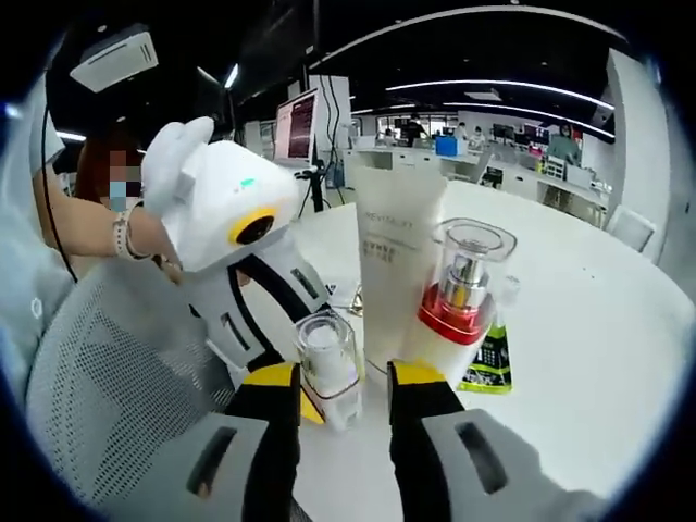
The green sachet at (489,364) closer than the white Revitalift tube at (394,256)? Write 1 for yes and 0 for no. 0
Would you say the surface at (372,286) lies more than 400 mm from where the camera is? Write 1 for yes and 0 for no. 0
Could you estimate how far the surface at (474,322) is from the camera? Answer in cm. Roughly 9.3 cm from the viewpoint.
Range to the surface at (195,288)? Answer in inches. The camera is 4.6 in from the surface at (195,288).
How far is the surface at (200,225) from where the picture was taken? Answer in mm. Approximately 84 mm.
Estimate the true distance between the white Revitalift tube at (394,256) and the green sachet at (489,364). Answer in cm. approx 17.9 cm
